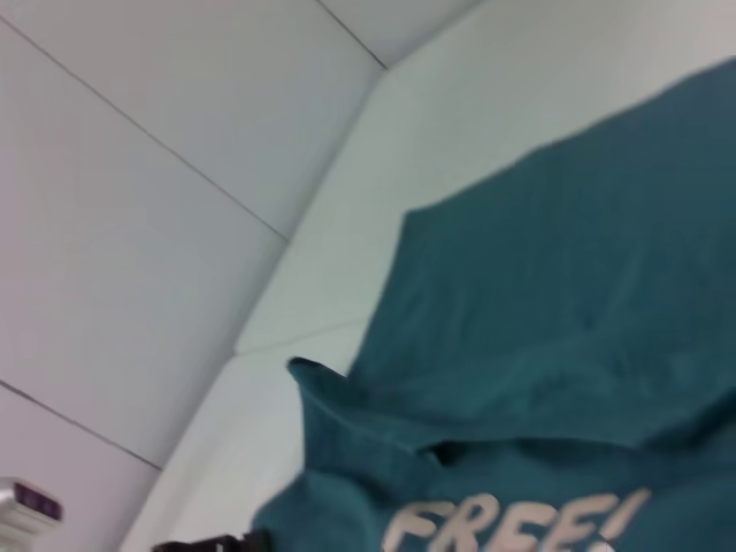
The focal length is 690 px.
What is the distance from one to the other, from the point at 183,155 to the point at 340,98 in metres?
0.318

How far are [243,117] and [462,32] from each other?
1.171ft

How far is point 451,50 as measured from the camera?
3.440 feet

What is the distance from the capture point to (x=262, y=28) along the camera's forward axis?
1.105 metres

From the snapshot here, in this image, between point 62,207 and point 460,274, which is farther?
point 62,207

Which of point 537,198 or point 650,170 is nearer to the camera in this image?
point 650,170

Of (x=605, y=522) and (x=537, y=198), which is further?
(x=537, y=198)

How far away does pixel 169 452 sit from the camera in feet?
2.990

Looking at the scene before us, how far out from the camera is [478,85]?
870 millimetres

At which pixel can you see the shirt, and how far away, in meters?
(551, 321), 0.482 meters

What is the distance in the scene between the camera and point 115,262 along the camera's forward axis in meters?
0.917

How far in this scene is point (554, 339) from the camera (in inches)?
18.37

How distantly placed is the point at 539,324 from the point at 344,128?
0.780 m

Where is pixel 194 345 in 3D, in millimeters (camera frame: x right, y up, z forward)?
(-247, -92, 959)

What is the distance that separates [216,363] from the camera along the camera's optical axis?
970mm

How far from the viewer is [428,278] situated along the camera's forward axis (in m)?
0.655

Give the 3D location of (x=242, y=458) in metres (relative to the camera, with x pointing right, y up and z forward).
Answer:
(-0.138, -0.187, 0.727)

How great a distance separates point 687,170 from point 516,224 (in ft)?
0.504
